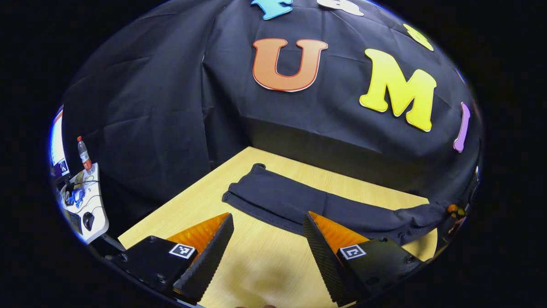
(1) What distance separates the spot at column 277, row 159 from the spot at column 223, row 248, in metres?
Solution: around 0.555 m
(2) I'd like the distance from the camera to the wooden table located at column 265, row 265. (in metres)
Solution: around 0.226 m
(3) Pick the nearer of the spot at column 308, row 85 and the spot at column 305, row 266.
Solution: the spot at column 305, row 266
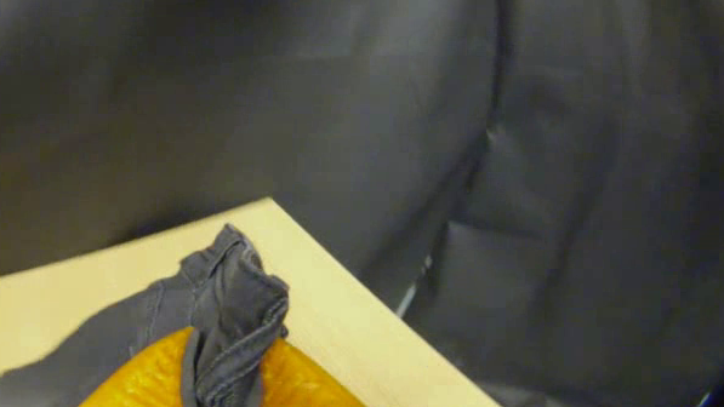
(4) What distance separates the spot at column 132, row 229 from the table located at column 395, row 356, in metres?
Solution: around 0.313 m
(5) I'd like the distance from the camera to the table located at column 395, row 356. (in metres)
Solution: around 0.232 m
(6) Pick the nearer of the spot at column 29, row 19 and the spot at column 520, row 242.
Solution: the spot at column 29, row 19
